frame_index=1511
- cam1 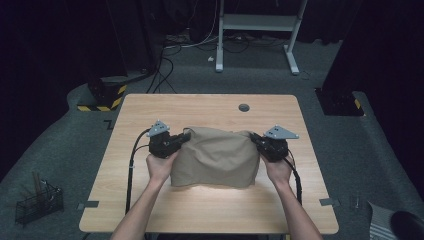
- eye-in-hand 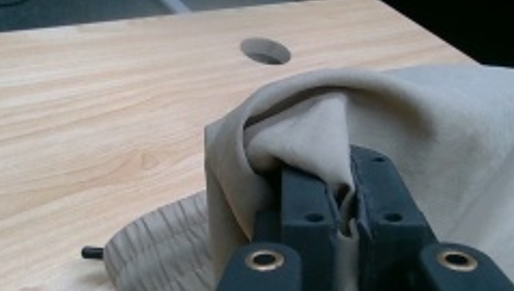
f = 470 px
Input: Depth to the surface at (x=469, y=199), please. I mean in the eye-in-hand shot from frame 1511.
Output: The surface at (x=469, y=199) sits about 0.145m away.
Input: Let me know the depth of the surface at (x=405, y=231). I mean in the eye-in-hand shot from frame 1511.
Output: Close to 0.078m.
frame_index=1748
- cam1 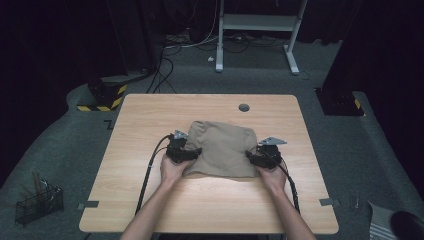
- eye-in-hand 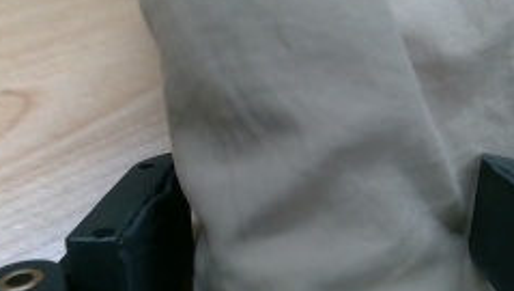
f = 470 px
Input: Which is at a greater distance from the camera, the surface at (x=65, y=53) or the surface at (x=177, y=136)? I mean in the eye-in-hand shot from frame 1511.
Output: The surface at (x=65, y=53) is further away.
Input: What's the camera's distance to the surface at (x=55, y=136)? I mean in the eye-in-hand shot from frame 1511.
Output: Approximately 0.308m.
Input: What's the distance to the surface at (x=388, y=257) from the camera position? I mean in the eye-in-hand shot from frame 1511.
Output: Around 0.078m.
